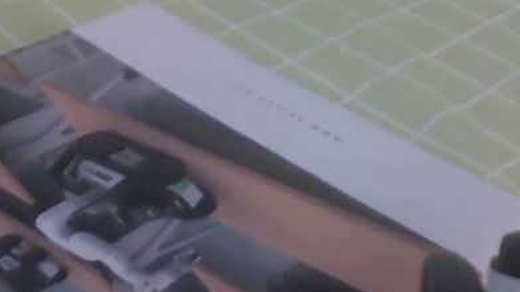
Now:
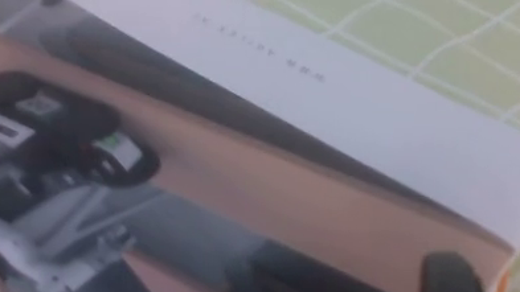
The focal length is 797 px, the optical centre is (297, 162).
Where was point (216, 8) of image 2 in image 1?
[257, 83]
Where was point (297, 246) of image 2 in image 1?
[319, 266]
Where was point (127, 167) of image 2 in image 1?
[192, 205]
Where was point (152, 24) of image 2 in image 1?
[208, 95]
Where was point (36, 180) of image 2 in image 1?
[127, 213]
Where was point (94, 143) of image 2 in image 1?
[168, 187]
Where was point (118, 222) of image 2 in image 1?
[188, 245]
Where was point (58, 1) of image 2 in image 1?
[136, 76]
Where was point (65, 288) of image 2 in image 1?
[153, 290]
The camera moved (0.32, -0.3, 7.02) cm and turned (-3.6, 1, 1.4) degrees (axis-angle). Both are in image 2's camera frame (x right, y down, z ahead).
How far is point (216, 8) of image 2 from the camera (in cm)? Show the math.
Same point in image 1: (257, 83)
Lens distortion: small
Without the rotation = (257, 83) rotated by (3.6, -1, -1.4) degrees = (240, 33)
Shift in y = 33 - 8 = 25 px
Pixels from centre = 33 - 162 = -129 px
Depth = (focal length * move down - pixels from centre * move ahead) / shift = (797 * (-0.3) - (-129) * 7.02) / 25 = (-239.1 - (-905.58)) / 25 = 666.48 / 25 = 26.7 cm
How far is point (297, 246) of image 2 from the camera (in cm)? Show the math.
Same point in image 1: (319, 266)
Lens distortion: small
Without the rotation = (319, 266) rotated by (3.6, -1, -1.4) degrees = (307, 215)
Shift in y = 215 - 246 = -31 px
Pixels from centre = 215 - 162 = 53 px
Depth = (focal length * move down - pixels from centre * move ahead) / shift = (797 * (-0.3) - 53 * 7.02) / (-31) = (-239.1 - 372.06) / (-31) = -611.16 / (-31) = 19.7 cm
